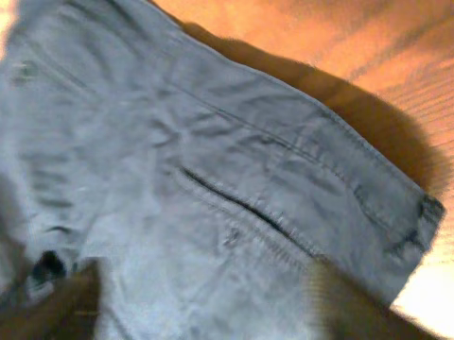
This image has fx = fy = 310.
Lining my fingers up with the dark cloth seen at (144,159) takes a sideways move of 58 mm to the left.
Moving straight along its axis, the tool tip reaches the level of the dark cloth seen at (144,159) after 193 mm.
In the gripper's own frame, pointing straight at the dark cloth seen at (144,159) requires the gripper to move down.
